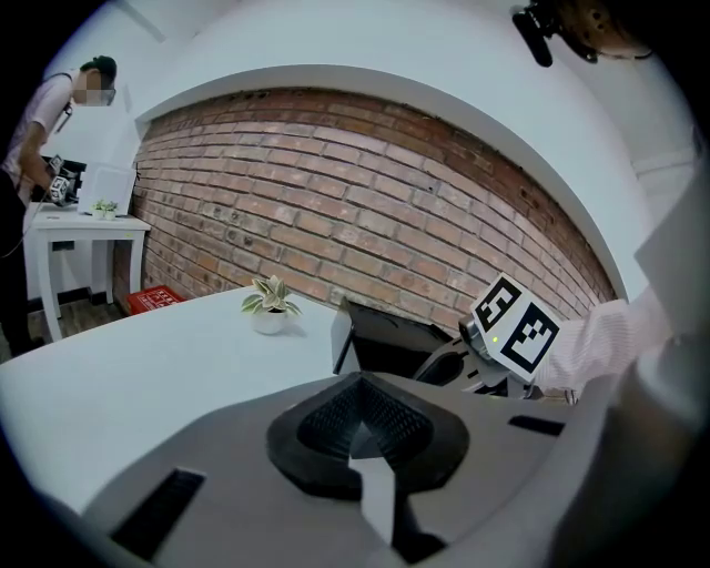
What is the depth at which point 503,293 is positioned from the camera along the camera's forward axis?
142 millimetres

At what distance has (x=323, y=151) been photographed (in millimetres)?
431

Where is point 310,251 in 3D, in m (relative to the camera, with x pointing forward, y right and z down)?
(0.473, -0.138, -0.101)

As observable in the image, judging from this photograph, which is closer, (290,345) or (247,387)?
(247,387)

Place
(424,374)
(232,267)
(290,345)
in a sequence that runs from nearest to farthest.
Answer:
(424,374), (290,345), (232,267)

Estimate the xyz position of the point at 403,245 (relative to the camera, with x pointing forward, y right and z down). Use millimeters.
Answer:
(460, 131, -114)

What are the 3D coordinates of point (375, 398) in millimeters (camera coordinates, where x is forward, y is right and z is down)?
(88, 11, 68)

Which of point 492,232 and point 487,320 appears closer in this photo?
point 487,320

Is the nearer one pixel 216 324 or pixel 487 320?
pixel 487 320

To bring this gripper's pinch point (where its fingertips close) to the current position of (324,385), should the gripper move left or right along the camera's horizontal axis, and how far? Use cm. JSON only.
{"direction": "left", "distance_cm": 2.8}

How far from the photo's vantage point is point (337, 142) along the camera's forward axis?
16.73 inches

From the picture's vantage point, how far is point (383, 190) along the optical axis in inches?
17.38

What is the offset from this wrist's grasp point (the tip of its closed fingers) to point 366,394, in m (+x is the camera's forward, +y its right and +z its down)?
(-0.013, -0.002, 0.017)

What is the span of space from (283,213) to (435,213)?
45.4 cm

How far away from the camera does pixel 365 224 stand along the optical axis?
45.7 cm

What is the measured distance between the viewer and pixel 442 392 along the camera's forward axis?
3.15 inches

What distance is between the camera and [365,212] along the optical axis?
45.2 cm

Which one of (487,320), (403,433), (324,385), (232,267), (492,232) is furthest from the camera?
(232,267)

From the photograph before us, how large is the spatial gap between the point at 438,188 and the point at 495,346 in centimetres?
48.4

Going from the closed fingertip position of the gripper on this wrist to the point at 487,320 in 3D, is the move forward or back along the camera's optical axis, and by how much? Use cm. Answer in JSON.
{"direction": "forward", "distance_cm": 3.5}

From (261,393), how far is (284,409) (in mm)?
127

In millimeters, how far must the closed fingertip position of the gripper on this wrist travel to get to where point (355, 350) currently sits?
87

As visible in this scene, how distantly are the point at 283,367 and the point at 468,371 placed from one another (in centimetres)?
22.7

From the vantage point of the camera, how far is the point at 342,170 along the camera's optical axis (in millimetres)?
438

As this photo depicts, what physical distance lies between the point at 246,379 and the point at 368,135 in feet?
2.141

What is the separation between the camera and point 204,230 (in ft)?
1.571

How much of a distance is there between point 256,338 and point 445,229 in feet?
1.745
